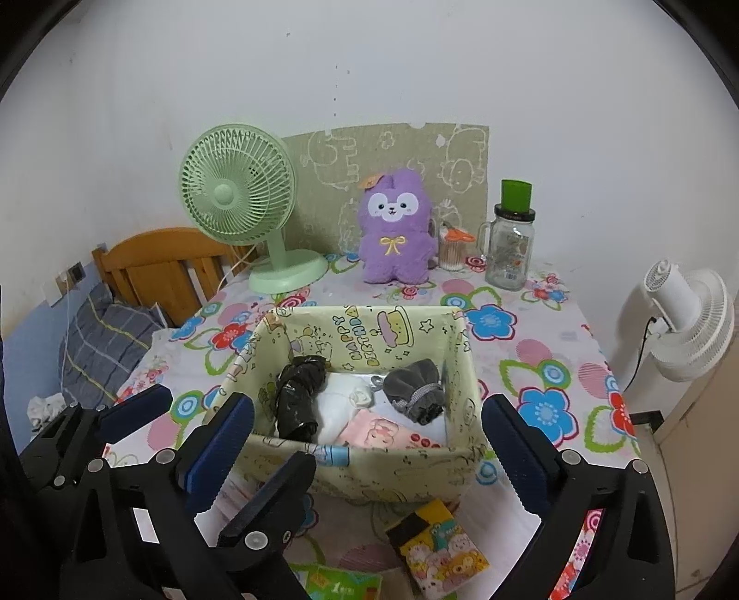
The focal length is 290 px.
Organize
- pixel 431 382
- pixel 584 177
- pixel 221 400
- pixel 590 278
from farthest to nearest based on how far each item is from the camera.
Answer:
1. pixel 590 278
2. pixel 584 177
3. pixel 431 382
4. pixel 221 400

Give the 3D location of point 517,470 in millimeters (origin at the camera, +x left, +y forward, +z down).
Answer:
(-50, 74, 51)

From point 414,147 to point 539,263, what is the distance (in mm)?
360

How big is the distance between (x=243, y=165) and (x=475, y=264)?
462mm

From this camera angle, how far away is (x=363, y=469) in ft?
0.523

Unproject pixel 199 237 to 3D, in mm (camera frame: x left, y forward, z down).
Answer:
(463, 667, -219)

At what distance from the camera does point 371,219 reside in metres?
0.491

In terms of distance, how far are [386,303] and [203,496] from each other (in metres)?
0.410

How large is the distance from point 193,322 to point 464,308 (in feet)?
1.595

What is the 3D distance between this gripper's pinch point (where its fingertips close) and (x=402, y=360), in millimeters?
169

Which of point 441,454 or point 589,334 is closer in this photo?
point 441,454

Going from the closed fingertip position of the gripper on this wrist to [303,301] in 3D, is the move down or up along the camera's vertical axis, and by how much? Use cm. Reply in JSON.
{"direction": "up", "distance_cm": 6.3}

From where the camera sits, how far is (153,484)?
5.1 centimetres

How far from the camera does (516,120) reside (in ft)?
1.300

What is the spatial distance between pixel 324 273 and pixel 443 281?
0.775 ft

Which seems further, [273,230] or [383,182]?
[383,182]

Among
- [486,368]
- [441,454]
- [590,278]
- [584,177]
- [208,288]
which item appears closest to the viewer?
[441,454]

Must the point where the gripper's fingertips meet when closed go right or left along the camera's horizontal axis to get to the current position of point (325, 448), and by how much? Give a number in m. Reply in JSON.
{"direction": "left", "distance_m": 0.026}

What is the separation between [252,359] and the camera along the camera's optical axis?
0.242m

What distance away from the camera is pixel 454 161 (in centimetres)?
48.1

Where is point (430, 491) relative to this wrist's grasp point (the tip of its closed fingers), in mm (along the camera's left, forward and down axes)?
(-47, 52, 96)

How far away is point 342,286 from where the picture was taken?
517 millimetres

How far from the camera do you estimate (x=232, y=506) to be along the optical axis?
0.200 m

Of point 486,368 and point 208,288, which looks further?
point 208,288

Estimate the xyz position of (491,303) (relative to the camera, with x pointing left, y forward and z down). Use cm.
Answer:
(-20.1, 43.1, -2.2)

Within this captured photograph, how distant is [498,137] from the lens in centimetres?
42.8

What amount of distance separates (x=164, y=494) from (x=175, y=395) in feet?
1.157
